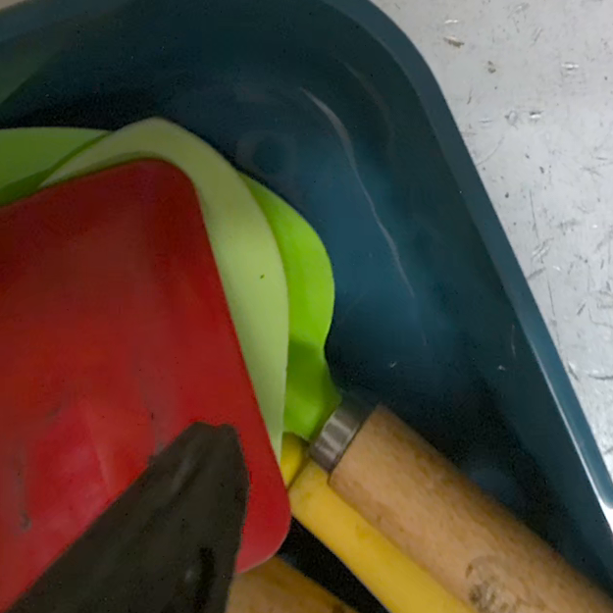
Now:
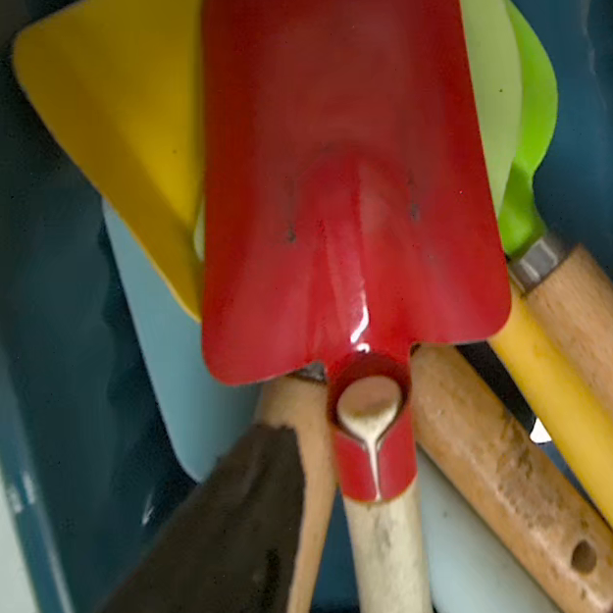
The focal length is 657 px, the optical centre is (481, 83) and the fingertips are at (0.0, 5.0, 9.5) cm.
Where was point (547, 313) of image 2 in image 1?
[350, 495]
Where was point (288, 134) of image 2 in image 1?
[18, 405]
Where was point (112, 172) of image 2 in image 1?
out of view
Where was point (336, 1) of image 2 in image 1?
[58, 244]
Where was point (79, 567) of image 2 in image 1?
out of view
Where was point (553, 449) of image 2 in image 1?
out of view
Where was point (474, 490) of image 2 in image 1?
out of view
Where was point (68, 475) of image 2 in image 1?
out of view
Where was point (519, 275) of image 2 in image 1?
[316, 458]
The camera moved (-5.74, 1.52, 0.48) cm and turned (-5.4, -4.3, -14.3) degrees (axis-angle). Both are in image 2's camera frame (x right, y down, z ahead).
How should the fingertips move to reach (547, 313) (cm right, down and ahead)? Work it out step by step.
In image 1: (350, 495)
Lens distortion: small
Without the rotation = (350, 495) rotated by (5.4, 4.3, 14.3) degrees = (322, 373)
Shift in x = 322 - 547 = -225 px
Pixels from centre = 322 - 481 = -159 px
Depth = (focal length * move right - pixels from centre * move ahead) / shift = (657 * (-5.74) - (-159) * 0.48) / (-225) = (-3771.18 - (-76.32)) / (-225) = -3694.86 / (-225) = 16.4 cm
Right of the camera ≈ 1.6 cm
Down from the camera ≈ 5.4 cm
Offset = (right, down, depth) - fingertips = (1.6, 5.4, 16.4) - (0.0, 5.0, 9.5) = (1.6, 0.4, 6.9) cm
Between the fingers? no
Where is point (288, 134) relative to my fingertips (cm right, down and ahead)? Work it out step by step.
In image 1: (18, 405)
Lens distortion: small
Without the rotation = (18, 405) rotated by (5.4, 4.3, 14.3) degrees = (49, 212)
Shift in x = 49 - 288 = -239 px
Pixels from centre = 49 - 481 = -432 px
Depth = (focal length * move right - pixels from centre * move ahead) / shift = (657 * (-5.74) - (-432) * 0.48) / (-239) = (-3771.18 - (-207.36)) / (-239) = -3563.82 / (-239) = 14.9 cm
Right of the camera = (x - centre x) * depth / focal length = (288 - 481) * 14.9 / 657 = -4.4 cm
Down from the camera = (y - centre y) * depth / focal length = (134 - 83) * 14.9 / 657 = 1.2 cm
Offset = (right, down, depth) - fingertips = (-4.4, 1.2, 14.9) - (0.0, 5.0, 9.5) = (-4.4, -3.8, 5.4) cm
Between the fingers? no
